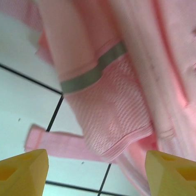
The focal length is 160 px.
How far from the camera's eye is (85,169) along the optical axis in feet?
0.675

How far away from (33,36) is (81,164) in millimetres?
161

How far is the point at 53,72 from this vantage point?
183 mm

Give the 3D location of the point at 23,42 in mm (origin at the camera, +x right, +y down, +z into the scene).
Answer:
(-79, -59, 167)

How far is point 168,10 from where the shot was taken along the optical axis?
0.335 ft

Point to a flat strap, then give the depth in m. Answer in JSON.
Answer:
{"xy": [58, 145], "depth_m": 0.188}

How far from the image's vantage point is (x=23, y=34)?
167 mm

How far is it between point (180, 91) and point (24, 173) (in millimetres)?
109

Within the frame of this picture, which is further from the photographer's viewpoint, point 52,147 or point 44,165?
point 52,147

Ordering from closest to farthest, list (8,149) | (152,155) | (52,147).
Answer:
(152,155) → (8,149) → (52,147)

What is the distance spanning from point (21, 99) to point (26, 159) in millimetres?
106

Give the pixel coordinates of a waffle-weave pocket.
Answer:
(115, 110)

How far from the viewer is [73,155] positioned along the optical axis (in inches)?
7.77

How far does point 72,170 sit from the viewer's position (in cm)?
19.7

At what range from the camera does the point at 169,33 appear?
105 mm

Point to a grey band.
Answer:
(91, 73)

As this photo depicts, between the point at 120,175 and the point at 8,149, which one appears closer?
the point at 8,149

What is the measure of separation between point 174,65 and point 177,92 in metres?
0.019

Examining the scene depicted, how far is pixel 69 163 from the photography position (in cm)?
19.5

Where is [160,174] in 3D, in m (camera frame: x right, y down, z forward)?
(0.029, 0.036, 0.076)
